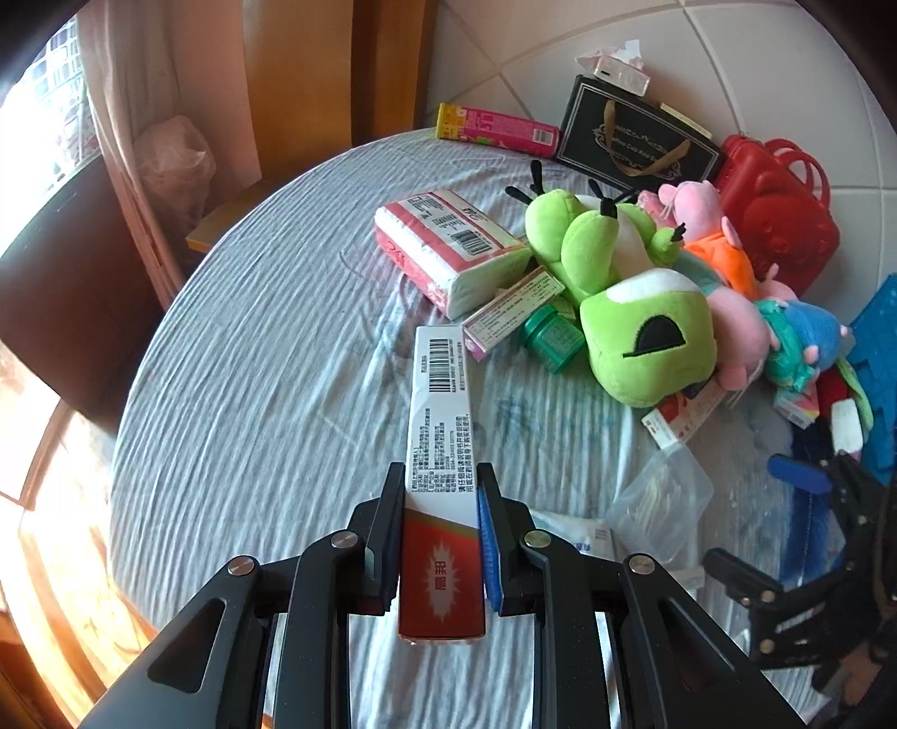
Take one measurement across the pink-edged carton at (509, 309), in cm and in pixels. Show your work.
True size ≈ 3.0 cm
Edges: (497, 295), (521, 324)
Size in pixels = sqrt((521 - 497)^2 + (324 - 295)^2) = 38 px
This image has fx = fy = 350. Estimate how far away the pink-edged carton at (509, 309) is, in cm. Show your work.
Distance from the camera = focal length * true size / size in pixels = 350 * 3.0 / 38 = 27.6 cm
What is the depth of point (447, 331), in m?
0.162
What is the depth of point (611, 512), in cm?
22.1
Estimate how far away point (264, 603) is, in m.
0.062
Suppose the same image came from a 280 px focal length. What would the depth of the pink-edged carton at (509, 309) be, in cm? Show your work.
Distance from the camera = focal length * true size / size in pixels = 280 * 3.0 / 38 = 22.1 cm
